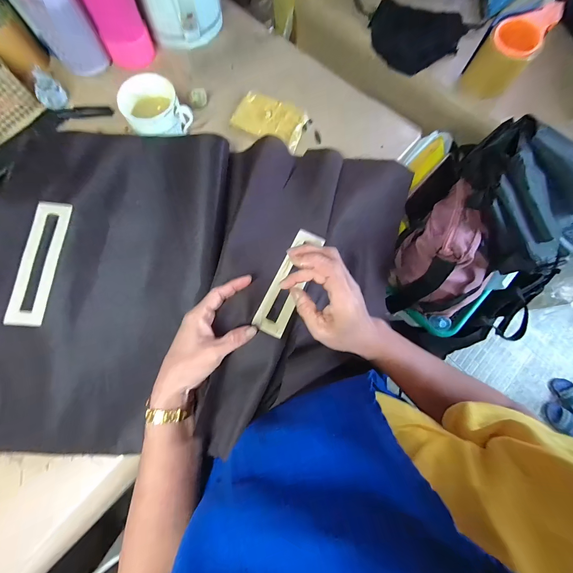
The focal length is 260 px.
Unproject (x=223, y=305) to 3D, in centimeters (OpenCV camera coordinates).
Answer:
(-8.0, 2.4, 32.7)

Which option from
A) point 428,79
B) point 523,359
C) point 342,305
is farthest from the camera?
point 523,359

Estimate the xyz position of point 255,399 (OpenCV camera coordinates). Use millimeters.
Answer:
(-38, 137, 317)

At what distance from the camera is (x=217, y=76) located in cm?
48.6

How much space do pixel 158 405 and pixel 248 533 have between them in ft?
0.49

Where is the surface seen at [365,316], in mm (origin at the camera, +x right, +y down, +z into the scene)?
(90, 34, 297)

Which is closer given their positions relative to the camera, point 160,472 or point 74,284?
point 160,472

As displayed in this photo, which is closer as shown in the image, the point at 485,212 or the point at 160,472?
the point at 160,472

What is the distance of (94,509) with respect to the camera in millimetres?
343

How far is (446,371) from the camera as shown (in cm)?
32.9

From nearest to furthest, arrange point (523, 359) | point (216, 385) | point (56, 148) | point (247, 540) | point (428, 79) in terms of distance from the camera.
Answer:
point (247, 540)
point (216, 385)
point (56, 148)
point (428, 79)
point (523, 359)

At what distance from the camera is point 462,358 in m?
1.20

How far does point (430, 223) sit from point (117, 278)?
0.50 m

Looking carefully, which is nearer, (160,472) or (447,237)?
(160,472)

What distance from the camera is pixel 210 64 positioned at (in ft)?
1.61

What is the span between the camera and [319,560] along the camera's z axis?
0.16m

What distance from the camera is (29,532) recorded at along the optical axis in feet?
1.17

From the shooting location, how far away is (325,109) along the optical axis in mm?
500

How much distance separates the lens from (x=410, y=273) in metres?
0.48

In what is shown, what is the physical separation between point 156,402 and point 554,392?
1.69 m

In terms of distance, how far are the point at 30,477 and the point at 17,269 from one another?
10.38 inches

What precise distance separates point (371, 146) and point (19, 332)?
628 millimetres

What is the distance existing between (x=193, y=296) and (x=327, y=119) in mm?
425
